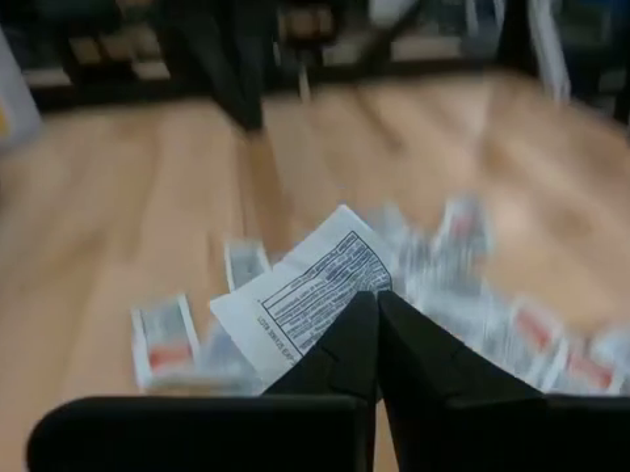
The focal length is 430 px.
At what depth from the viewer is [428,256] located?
0.27 metres

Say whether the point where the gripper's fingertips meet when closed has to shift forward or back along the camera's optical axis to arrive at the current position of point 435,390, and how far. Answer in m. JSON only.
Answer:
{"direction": "back", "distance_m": 0.048}

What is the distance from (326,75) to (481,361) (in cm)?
55.0

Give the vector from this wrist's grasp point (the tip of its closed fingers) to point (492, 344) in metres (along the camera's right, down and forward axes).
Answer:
(0.076, 0.036, 0.105)

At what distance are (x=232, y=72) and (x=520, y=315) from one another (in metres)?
0.22

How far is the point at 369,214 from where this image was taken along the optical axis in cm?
32.7

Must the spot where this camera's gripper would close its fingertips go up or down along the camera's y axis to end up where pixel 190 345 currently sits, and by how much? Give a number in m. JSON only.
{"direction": "down", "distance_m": 0.039}

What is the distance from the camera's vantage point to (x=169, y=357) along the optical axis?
0.23 metres

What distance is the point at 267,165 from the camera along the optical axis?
40.0 centimetres

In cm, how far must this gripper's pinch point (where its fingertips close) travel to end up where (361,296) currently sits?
1.0

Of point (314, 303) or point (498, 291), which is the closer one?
point (314, 303)

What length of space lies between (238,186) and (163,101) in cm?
25.6

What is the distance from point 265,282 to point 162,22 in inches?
7.81

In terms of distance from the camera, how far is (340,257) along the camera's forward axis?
0.13 meters

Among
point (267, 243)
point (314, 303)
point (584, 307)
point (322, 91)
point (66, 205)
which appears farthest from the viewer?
point (322, 91)

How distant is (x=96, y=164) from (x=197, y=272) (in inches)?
8.22

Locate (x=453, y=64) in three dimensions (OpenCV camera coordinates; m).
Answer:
(0.196, -0.241, 0.589)

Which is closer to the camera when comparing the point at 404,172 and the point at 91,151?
the point at 404,172

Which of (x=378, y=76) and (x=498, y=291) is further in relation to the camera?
(x=378, y=76)

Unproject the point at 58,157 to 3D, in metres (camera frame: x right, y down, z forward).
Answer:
(-0.253, -0.077, 0.433)

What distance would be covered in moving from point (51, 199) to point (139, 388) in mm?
230

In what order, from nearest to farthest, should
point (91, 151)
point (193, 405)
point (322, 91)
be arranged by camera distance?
1. point (193, 405)
2. point (91, 151)
3. point (322, 91)

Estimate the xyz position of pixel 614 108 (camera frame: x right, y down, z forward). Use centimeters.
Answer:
(47.0, -20.1, 63.6)

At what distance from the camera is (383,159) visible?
400 millimetres

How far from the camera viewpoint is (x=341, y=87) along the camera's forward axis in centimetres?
57.4

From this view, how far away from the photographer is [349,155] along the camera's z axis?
0.41 metres

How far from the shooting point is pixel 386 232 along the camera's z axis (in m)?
0.29
